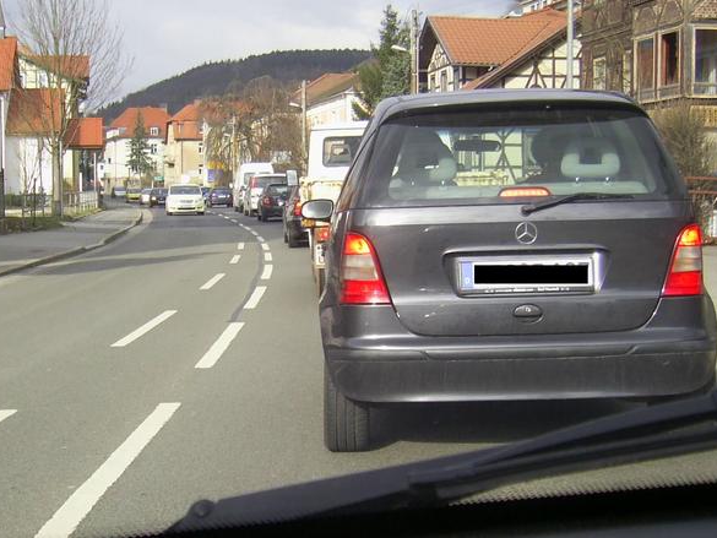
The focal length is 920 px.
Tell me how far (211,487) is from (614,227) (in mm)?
2318

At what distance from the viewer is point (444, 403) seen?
431cm

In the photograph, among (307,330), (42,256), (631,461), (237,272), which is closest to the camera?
(631,461)

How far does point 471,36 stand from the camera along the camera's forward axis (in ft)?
164

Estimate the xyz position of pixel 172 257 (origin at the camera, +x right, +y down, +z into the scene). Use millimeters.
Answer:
(-4126, -244, 20377)

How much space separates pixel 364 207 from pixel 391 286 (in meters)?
0.40

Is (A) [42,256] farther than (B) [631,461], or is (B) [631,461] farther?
(A) [42,256]

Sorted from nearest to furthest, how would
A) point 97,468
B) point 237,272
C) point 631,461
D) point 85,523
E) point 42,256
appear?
point 631,461, point 85,523, point 97,468, point 237,272, point 42,256

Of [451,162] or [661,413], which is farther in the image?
[451,162]

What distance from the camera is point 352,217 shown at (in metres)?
4.44

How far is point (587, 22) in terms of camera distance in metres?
36.9

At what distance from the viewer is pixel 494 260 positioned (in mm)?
4287

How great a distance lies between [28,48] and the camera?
37.7 meters

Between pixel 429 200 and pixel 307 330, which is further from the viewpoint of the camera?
pixel 307 330

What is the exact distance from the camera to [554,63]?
148ft

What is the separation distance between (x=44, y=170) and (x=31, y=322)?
4571 centimetres

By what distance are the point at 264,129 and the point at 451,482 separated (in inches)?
3020

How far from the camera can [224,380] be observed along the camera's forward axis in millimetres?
7282

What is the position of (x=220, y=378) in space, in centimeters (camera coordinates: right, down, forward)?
(-111, 87, 738)

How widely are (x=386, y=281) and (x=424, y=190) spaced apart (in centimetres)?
48

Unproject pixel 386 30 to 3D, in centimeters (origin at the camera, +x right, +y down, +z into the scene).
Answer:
(202, -1712, 6594)

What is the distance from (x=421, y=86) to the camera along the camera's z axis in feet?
187

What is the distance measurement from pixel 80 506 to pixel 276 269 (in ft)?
41.7
